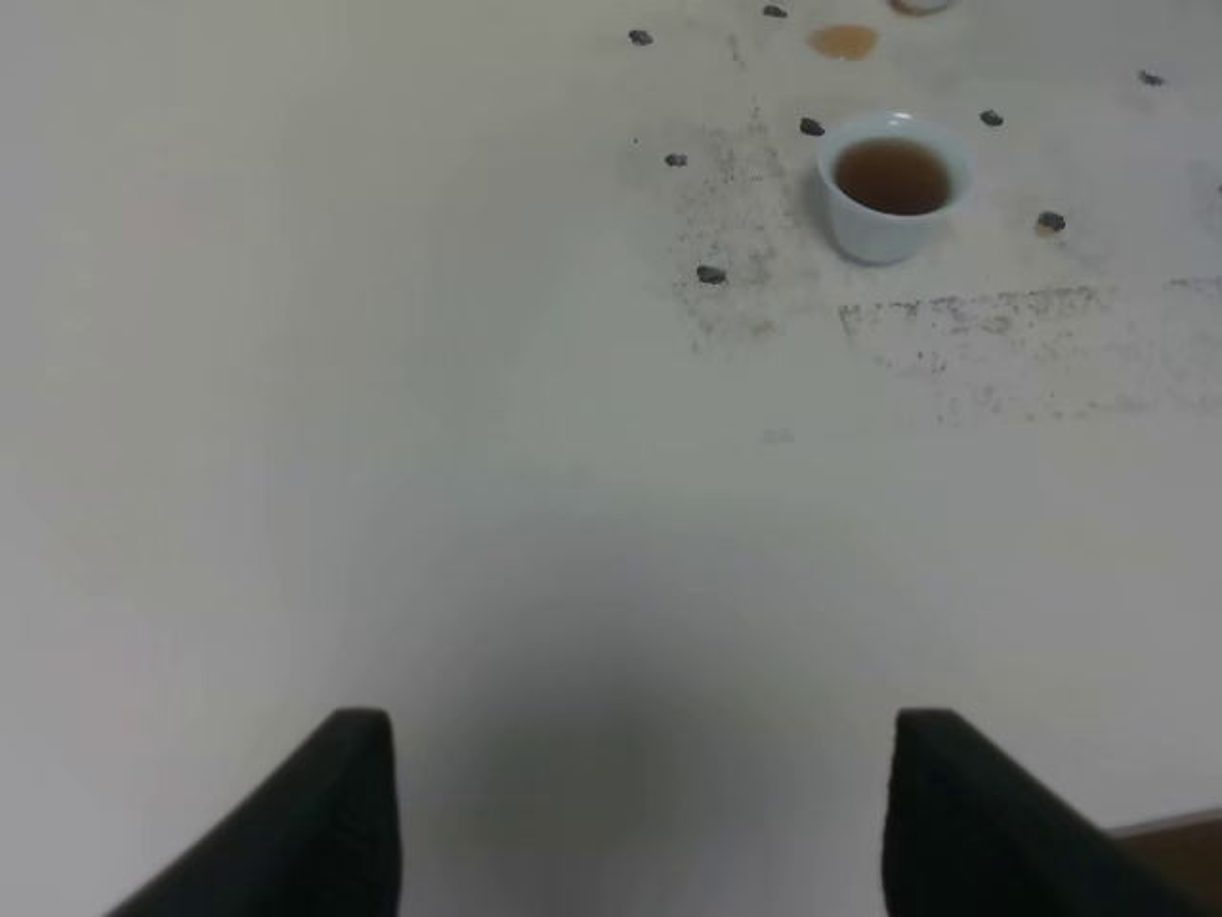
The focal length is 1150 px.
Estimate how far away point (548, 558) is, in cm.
37.2
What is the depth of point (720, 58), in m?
0.52
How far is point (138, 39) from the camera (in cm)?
50.7
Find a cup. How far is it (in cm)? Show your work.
Pixel: (875, 237)
Opposite edges: (827, 200), (970, 169)
Size in the image = √((970 − 827)² + (200 − 169)²) = 146 px
Physical size ≈ 5.2 cm
Distance = focal length × physical size ÷ size in the image = 1150 × 5.2 ÷ 146 = 41.0 cm
